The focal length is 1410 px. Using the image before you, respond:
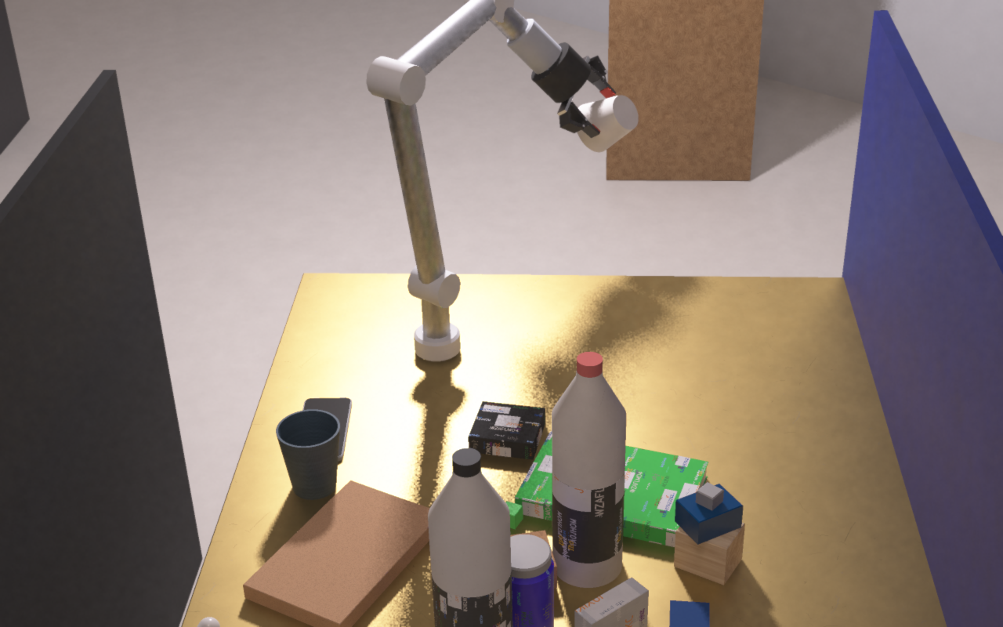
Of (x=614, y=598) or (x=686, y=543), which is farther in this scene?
(x=686, y=543)

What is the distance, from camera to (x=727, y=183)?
4.14 metres

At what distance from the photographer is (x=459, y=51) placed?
508.4cm

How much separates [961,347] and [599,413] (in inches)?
16.64

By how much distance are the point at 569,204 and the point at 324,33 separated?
1656 millimetres

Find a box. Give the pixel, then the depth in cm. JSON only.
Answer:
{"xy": [507, 429], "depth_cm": 198.0}

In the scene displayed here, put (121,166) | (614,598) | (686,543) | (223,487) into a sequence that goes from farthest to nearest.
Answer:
(223,487) > (121,166) > (686,543) > (614,598)

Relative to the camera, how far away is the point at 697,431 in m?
2.01

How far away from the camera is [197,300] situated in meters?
3.65

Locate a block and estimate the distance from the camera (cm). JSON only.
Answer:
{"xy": [709, 496], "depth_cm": 171.0}

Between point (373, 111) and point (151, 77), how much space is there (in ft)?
2.86

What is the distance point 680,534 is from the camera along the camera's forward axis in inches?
68.54

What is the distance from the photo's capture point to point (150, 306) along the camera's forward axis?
2445 millimetres

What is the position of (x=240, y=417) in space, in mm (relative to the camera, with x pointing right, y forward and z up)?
(-593, 3204, -236)

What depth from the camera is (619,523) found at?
1.72 meters

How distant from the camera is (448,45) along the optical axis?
205.1 centimetres

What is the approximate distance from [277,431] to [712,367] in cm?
68.3

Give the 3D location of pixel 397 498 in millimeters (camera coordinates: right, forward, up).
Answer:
(-137, 1864, -245)

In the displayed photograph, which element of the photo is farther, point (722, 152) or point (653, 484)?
point (722, 152)
